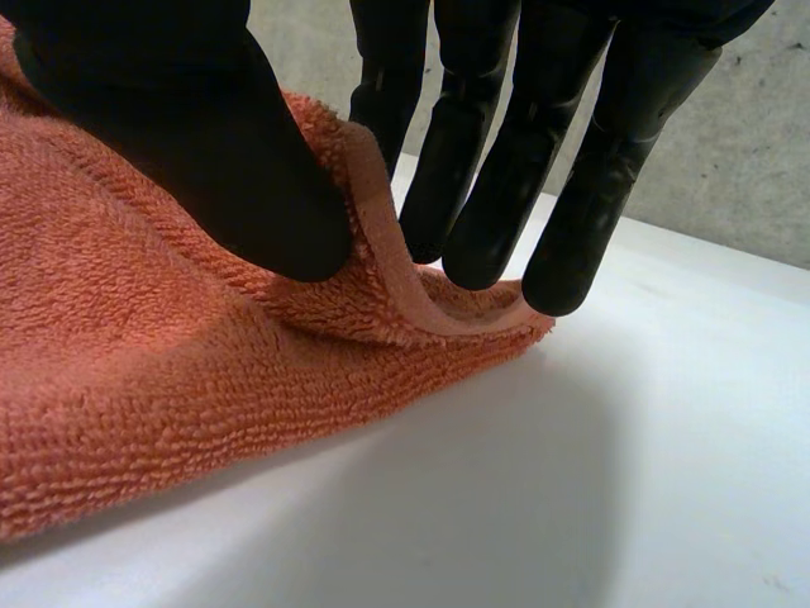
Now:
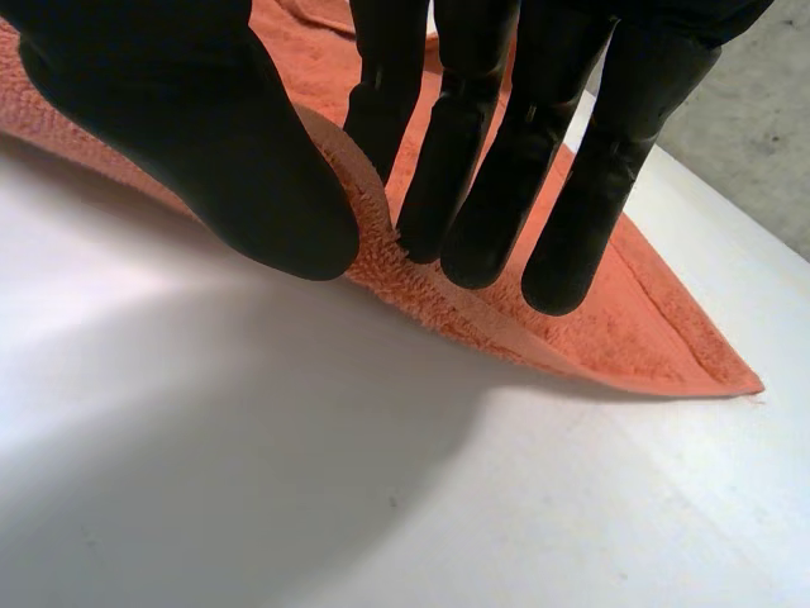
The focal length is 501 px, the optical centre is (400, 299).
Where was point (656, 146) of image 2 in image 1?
[690, 237]
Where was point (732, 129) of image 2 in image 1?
[783, 188]
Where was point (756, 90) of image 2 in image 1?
[792, 133]
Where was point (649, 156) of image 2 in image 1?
[695, 254]
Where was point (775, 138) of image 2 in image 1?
out of view
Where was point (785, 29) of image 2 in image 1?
[795, 56]
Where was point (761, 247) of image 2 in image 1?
out of view
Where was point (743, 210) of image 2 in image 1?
out of view
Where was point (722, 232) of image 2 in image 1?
out of view
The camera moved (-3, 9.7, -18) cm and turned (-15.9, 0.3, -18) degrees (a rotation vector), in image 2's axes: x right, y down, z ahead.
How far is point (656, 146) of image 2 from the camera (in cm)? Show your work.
Match in image 1: (690, 237)
Lens distortion: small
Without the rotation = (690, 237) rotated by (15.9, -0.3, 18) degrees = (728, 191)
Shift in x = 728 - 656 = 72 px
Pixels from centre = 728 - 400 = 328 px
Depth = (focal length * move right - pixels from centre * move ahead) / shift = (501 * (-3) - 328 * (-18)) / 72 = (-1503 - (-5904)) / 72 = 4401 / 72 = 61.1 cm
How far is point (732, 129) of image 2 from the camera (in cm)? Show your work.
Match in image 1: (783, 188)
Lens distortion: small
Without the rotation = (783, 188) rotated by (15.9, -0.3, 18) degrees = (844, 171)
Shift in x = 844 - 732 = 112 px
Pixels from centre = 844 - 400 = 444 px
Depth = (focal length * move right - pixels from centre * move ahead) / shift = (501 * (-3) - 444 * (-18)) / 112 = (-1503 - (-7992)) / 112 = 6489 / 112 = 57.9 cm
